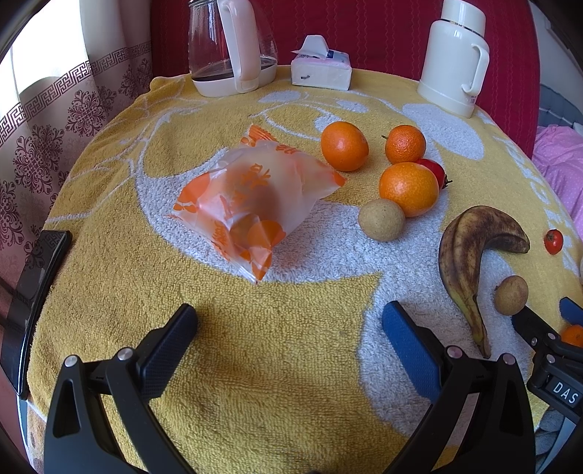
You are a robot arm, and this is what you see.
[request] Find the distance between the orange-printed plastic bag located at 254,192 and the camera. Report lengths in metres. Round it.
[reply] 0.10 m
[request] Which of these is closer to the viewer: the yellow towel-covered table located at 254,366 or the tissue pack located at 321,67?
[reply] the yellow towel-covered table
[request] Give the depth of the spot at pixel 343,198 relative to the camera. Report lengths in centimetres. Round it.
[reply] 15 cm
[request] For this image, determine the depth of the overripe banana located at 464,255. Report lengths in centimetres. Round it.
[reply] 10 cm
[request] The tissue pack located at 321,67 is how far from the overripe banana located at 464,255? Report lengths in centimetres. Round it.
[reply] 32 cm
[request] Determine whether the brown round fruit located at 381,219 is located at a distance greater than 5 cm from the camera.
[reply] yep
